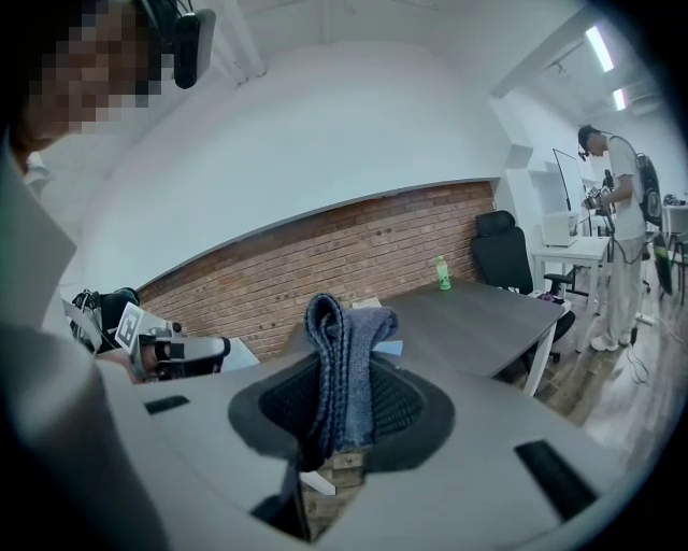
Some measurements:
> How far is pixel <416, 223> away from pixel <243, 327> (millimeters)? Answer in a sentence.
A string stretched from pixel <416, 223> to pixel <243, 327> would measure 1477mm.
> How far is pixel <251, 271> away from pixel <460, 163> (millimeters)? Answer in a sentence.
A string stretched from pixel <251, 271> to pixel <460, 163> would measure 1670mm.
> How far is pixel <241, 331> away from pixel <318, 203> (millimeters)? Answer in a sentence.
A string stretched from pixel <241, 331> to pixel <318, 203> would measure 1086mm.
> Tell me which of pixel <251, 271> and pixel <318, 203> sits nearer to the lens. Answer in a sentence.
Between pixel <251, 271> and pixel <318, 203>, the one that comes first in depth is pixel <318, 203>.
> I'm trying to tell which is farther from the camera, pixel <431, 354> or pixel <243, 327>. Answer in a sentence.
Comparing pixel <431, 354> with pixel <243, 327>, the object at greater depth is pixel <243, 327>.
> Estimate the camera's range to pixel <460, 163>. Report lengths in millimeters. Answer in a sentence.
Pixel <460, 163> is at a depth of 863mm.
